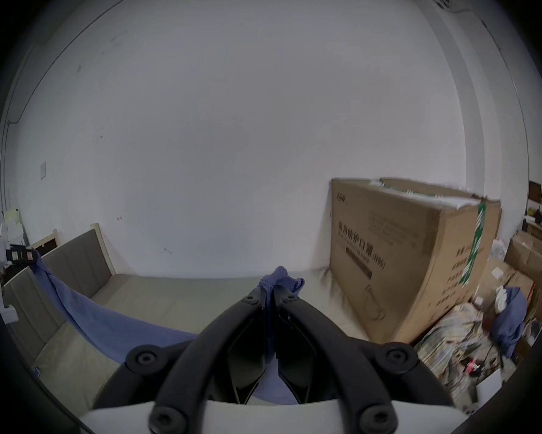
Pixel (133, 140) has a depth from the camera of 69.8cm.
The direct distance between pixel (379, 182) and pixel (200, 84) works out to 103.1cm.
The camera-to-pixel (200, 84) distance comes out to 64.8cm.
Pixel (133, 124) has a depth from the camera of 67.2cm.
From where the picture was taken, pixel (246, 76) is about 65.1cm away.
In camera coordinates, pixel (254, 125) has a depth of 72.7cm.
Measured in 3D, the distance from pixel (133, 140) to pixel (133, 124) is 9.6cm.
